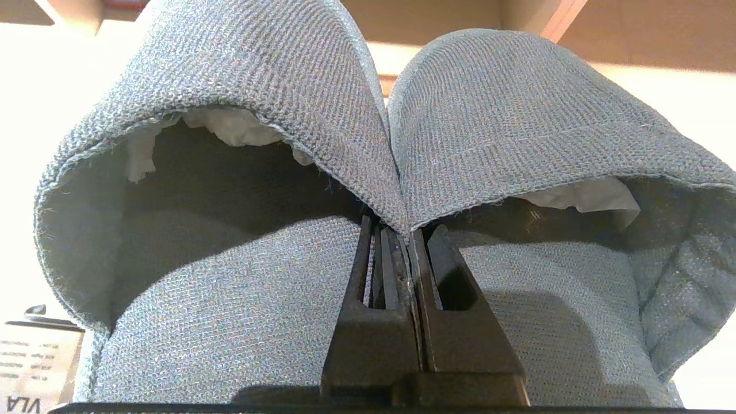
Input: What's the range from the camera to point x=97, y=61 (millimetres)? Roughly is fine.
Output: 700 mm
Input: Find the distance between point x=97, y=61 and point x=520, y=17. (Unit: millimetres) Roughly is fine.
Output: 787 mm
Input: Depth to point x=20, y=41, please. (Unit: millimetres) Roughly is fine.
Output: 690 mm
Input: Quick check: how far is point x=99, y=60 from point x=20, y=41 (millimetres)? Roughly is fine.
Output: 147 mm
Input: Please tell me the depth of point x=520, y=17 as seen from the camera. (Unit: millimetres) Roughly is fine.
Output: 641 mm
